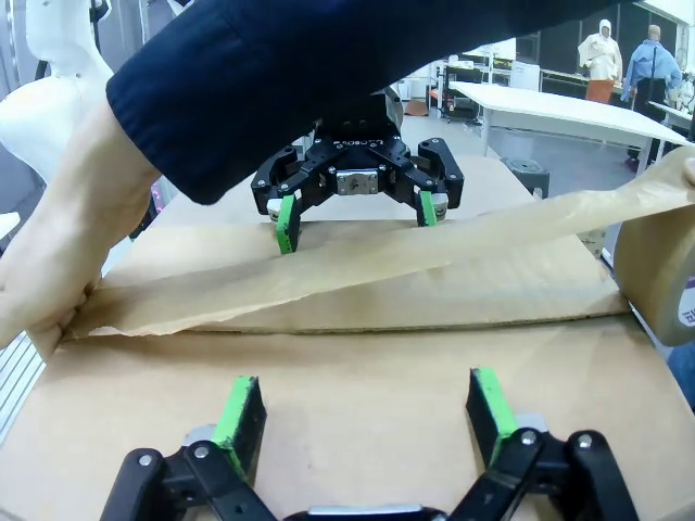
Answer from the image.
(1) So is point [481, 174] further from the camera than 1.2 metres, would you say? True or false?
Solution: False
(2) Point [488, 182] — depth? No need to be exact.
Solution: 0.6 metres
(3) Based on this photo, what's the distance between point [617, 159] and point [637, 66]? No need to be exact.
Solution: 1.2 metres
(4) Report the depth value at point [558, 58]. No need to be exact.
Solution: 4.5 metres
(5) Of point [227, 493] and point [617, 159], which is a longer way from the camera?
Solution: Point [617, 159]
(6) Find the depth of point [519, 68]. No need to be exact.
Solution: 3.5 metres
